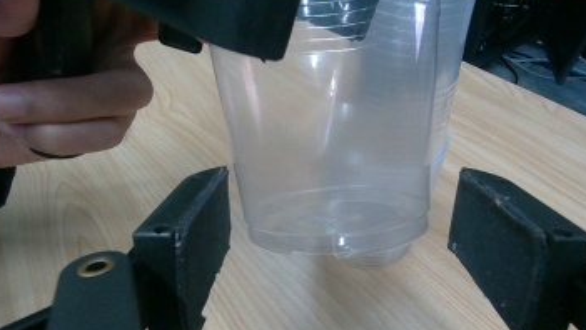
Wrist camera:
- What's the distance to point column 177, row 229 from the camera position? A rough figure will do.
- 7 centimetres
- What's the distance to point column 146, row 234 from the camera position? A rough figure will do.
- 7 centimetres
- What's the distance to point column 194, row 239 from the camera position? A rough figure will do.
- 8 centimetres
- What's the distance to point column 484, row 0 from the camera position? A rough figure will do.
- 136 centimetres
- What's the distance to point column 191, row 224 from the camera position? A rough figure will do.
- 7 centimetres
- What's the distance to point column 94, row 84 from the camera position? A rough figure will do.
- 16 centimetres
